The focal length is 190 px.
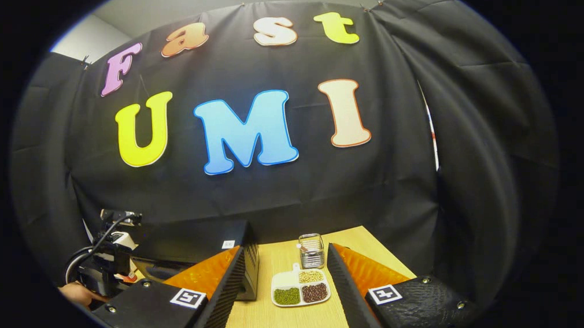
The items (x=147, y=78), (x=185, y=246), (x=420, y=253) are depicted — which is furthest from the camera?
(x=420, y=253)

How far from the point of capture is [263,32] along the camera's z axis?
2.026ft

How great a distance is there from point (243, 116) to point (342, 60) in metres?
0.497

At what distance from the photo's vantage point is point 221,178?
25.01 inches

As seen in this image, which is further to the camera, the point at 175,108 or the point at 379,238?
the point at 379,238

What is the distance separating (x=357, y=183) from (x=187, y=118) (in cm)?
71.9

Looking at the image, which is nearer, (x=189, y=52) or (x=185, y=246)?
(x=185, y=246)

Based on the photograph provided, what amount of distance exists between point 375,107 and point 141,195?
41.76 inches

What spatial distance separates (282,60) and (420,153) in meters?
0.726

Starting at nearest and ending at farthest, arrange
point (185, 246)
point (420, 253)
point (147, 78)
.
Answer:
point (185, 246) → point (147, 78) → point (420, 253)

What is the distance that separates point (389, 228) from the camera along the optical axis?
2.336 feet

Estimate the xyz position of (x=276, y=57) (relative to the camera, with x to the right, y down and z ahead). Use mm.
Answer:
(-54, -487, 627)

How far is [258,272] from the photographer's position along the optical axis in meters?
0.486

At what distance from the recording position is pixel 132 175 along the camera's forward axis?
555 mm

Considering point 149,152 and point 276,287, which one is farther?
point 149,152

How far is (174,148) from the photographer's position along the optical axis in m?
0.595

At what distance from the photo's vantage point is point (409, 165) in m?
0.685

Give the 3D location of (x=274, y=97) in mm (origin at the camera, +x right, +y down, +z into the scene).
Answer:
(-59, -277, 635)

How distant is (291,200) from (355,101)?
508 mm

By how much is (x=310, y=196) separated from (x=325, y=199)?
65 mm

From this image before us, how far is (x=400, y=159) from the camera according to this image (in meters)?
0.690

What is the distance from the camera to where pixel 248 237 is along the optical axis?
0.497m

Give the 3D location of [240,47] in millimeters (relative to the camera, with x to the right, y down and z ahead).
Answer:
(-203, -558, 605)
